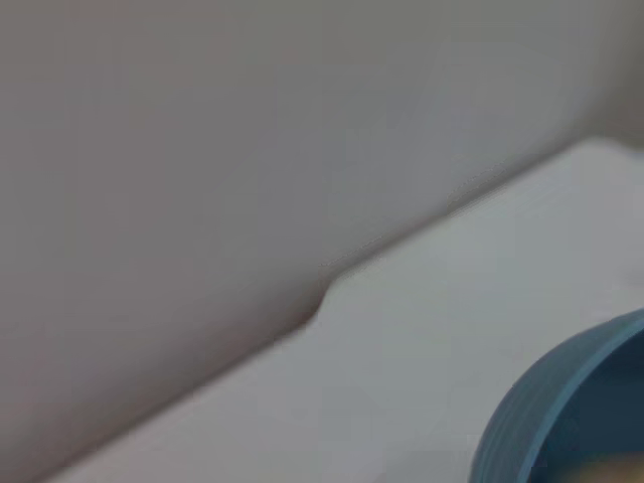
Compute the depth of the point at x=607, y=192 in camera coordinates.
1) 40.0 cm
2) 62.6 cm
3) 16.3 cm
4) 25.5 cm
2
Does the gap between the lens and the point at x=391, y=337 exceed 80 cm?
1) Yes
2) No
2
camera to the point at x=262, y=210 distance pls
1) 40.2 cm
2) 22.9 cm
1
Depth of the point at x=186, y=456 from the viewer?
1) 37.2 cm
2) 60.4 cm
1
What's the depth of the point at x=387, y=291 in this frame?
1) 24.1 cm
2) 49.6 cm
2
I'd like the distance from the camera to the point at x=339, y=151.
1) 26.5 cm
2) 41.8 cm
2
